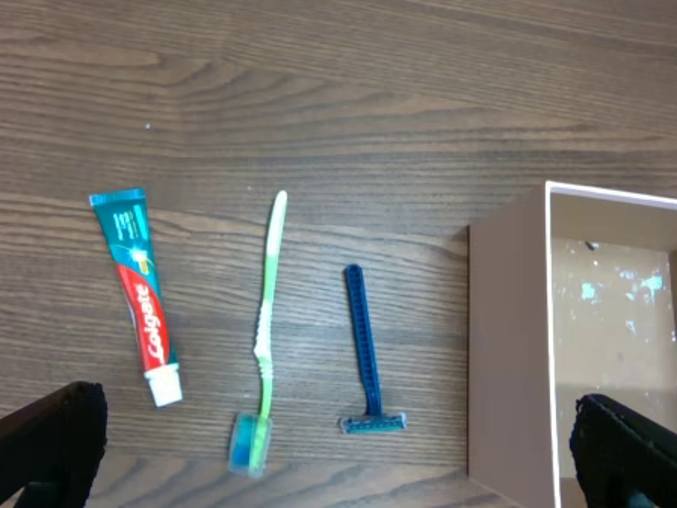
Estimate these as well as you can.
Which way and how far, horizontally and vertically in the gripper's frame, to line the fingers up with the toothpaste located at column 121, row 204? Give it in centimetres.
The gripper should go 14.4 centimeters left and 5.2 centimeters down.
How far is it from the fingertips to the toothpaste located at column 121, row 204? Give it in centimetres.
Estimated at 27.8 centimeters.
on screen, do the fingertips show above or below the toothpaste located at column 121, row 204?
In the photo, the fingertips are below the toothpaste located at column 121, row 204.
